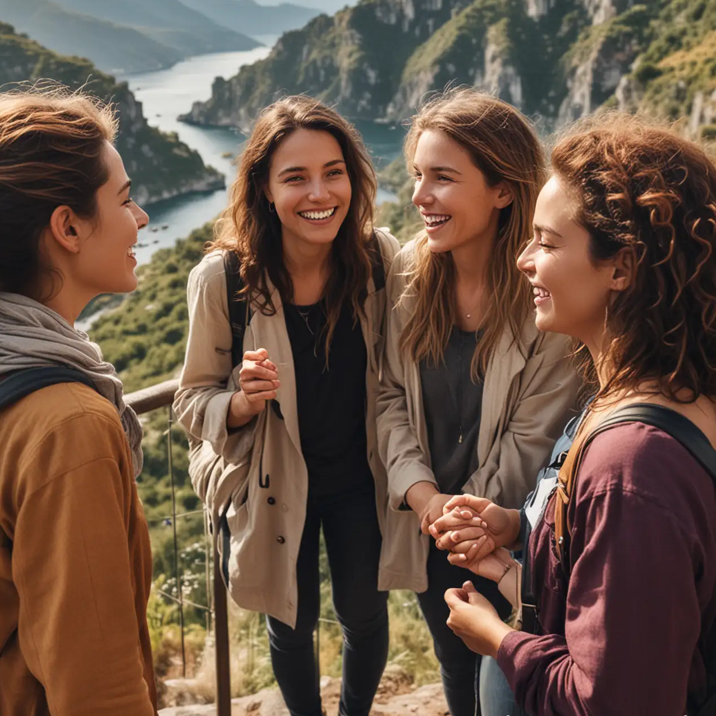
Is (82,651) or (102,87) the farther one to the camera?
(102,87)

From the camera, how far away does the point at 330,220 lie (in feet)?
7.31

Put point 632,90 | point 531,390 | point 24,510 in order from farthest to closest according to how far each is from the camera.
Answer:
point 632,90 > point 531,390 > point 24,510

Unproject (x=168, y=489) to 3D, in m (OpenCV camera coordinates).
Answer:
(-4.98, 3.43, 21.95)

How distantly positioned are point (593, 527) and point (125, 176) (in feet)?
3.43

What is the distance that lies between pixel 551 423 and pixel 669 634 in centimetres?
91

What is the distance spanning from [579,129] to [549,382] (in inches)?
29.1

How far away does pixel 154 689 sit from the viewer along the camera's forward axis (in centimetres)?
162

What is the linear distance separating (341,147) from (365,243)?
279 mm

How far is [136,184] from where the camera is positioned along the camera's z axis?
217 feet

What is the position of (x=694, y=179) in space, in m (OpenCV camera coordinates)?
(0.54, -0.29, 1.32)

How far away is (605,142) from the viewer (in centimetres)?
140

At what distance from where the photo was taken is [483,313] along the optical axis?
218 cm

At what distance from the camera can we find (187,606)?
781cm

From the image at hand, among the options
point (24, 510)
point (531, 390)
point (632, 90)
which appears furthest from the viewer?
point (632, 90)

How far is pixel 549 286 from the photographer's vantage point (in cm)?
145

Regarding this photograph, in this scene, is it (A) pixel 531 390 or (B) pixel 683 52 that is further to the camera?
(B) pixel 683 52

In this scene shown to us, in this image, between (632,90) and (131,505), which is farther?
(632,90)

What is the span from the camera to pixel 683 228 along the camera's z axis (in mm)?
1304

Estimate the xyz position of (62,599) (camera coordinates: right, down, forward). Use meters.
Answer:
(-0.44, 0.36, 1.25)

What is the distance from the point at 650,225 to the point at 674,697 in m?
0.71

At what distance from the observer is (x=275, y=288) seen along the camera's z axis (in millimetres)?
2285

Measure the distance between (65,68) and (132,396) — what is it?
206 feet
